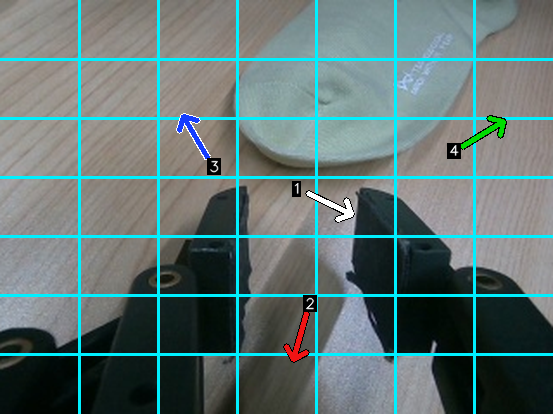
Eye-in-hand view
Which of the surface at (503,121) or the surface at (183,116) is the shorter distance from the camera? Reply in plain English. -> The surface at (183,116) is closer.
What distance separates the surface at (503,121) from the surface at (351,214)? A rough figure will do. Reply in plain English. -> About 9 centimetres apart.
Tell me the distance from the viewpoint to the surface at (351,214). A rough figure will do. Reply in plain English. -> It's roughly 12 centimetres from the lens.
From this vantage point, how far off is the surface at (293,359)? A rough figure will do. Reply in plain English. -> I'd estimate 10 centimetres.
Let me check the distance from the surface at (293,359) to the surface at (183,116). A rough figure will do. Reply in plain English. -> 8 centimetres or so.
